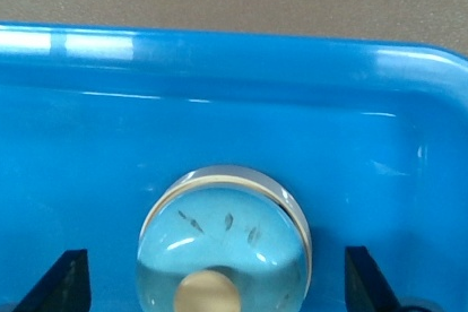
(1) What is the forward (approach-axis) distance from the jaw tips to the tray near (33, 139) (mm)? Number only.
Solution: 17
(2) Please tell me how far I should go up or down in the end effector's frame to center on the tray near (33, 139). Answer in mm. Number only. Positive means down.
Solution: -41
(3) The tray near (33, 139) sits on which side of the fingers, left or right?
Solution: left
